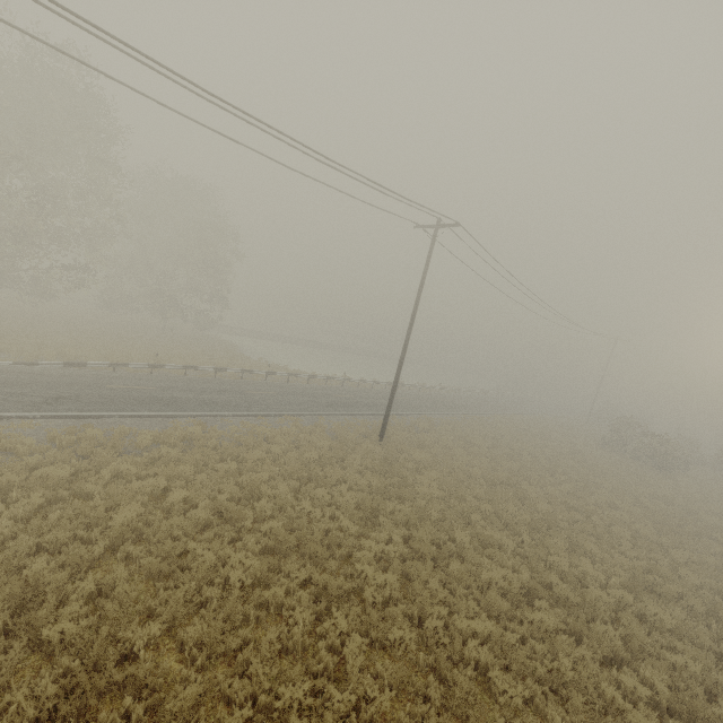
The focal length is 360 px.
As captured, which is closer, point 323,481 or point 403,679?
point 403,679

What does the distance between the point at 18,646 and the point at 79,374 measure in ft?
55.1

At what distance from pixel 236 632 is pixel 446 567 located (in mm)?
6154

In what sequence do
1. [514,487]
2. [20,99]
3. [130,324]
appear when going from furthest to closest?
[130,324] → [20,99] → [514,487]

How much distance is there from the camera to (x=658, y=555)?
13.9 meters

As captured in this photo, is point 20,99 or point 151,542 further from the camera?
point 20,99

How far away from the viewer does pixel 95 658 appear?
572 cm

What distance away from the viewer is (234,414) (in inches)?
737

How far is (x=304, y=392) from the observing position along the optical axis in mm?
26750

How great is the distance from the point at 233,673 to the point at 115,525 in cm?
426

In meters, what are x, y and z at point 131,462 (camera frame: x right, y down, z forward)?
(-7.50, 3.30, 11.79)

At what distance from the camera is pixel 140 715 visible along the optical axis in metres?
5.17

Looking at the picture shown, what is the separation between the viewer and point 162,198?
112 ft

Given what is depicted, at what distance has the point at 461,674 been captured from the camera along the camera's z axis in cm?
675

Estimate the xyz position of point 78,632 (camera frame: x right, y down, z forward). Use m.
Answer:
(-4.53, 4.34, 5.79)

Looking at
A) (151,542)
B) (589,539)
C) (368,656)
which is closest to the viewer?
(368,656)

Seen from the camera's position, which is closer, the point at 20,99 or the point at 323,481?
the point at 323,481

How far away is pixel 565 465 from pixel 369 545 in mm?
19502

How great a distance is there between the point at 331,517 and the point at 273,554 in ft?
8.57

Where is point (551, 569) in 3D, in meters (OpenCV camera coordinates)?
(6.13, 6.71, 11.63)
